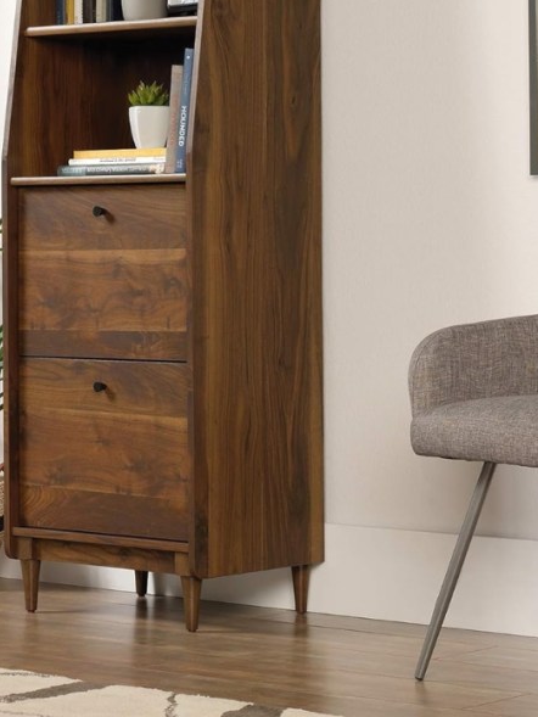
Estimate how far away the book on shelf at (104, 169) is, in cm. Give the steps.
Endpoints: (58, 168), (164, 168)
Physical span ≈ 23.5 cm
Apparent span = 164 - 58 = 106 px
Focal length ≈ 1900 px
Depth = focal length * physical span / apparent span = 1900 * 23.5 / 106 = 421.2 cm
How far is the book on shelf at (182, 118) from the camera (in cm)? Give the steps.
Endpoints: (189, 47), (178, 173)
Physical span ≈ 26.9 cm
Apparent span = sqrt((189 - 178)^2 + (173 - 47)^2) = 126 px
Depth = focal length * physical span / apparent span = 1900 * 26.9 / 126 = 405.6 cm
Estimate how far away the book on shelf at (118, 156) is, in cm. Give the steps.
Endpoints: (72, 155), (166, 155)
Physical span ≈ 21.0 cm
Apparent span = 166 - 72 = 94 px
Depth = focal length * physical span / apparent span = 1900 * 21.0 / 94 = 424.5 cm
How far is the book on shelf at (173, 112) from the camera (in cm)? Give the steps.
Endpoints: (177, 64), (170, 173)
Physical span ≈ 23.3 cm
Apparent span = sqrt((177 - 170)^2 + (173 - 64)^2) = 109 px
Depth = focal length * physical span / apparent span = 1900 * 23.3 / 109 = 406.1 cm
